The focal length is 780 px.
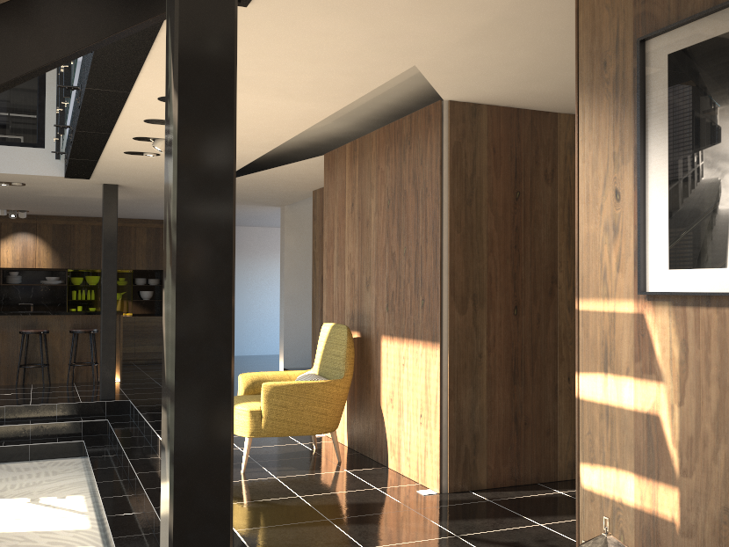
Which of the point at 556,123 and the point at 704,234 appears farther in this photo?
the point at 556,123

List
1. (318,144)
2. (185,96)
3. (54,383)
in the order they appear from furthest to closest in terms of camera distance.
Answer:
1. (54,383)
2. (318,144)
3. (185,96)

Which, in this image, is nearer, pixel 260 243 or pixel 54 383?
pixel 54 383

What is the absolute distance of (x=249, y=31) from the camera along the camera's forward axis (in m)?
3.96

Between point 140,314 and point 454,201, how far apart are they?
11.3m

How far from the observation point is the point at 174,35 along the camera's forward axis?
2195mm

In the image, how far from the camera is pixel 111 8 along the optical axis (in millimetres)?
3038

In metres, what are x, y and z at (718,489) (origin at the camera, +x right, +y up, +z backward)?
(1.12, -0.68, -2.46)

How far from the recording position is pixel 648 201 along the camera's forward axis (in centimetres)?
272

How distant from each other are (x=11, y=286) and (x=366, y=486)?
442 inches

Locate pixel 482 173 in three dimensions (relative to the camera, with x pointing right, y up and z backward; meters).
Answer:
(0.83, 0.70, -5.46)

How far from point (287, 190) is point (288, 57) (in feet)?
19.5

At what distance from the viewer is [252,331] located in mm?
16349

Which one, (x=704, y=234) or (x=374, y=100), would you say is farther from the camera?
(x=374, y=100)

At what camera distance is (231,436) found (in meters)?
2.23

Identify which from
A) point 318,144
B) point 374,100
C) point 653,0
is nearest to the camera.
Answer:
point 653,0

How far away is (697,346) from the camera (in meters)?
2.54

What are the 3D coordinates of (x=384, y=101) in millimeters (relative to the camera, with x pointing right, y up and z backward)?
(171, 1487, -6734)

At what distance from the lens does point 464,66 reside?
4.56 meters

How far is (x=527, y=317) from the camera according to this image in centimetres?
558

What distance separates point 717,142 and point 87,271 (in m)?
13.8

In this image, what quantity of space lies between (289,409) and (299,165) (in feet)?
10.4

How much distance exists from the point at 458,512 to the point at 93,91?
359 cm
